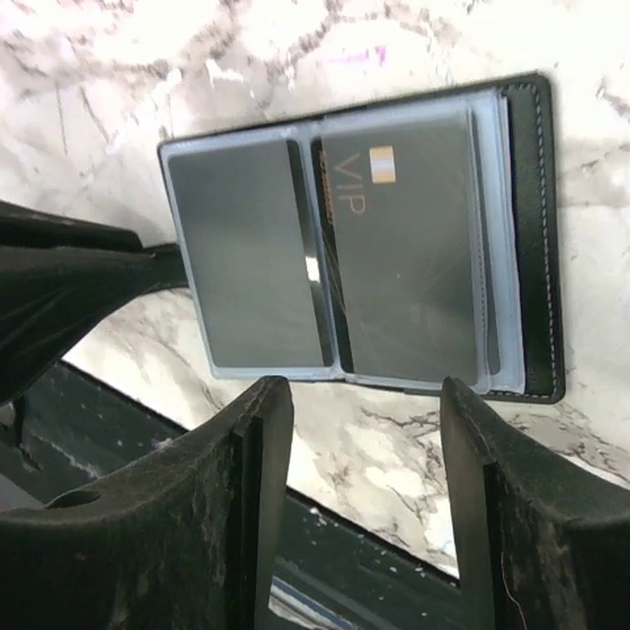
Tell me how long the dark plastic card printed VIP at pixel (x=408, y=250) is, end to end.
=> Roughly 8.7 centimetres.
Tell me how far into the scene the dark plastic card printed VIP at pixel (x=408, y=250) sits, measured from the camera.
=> Approximately 18.9 centimetres.
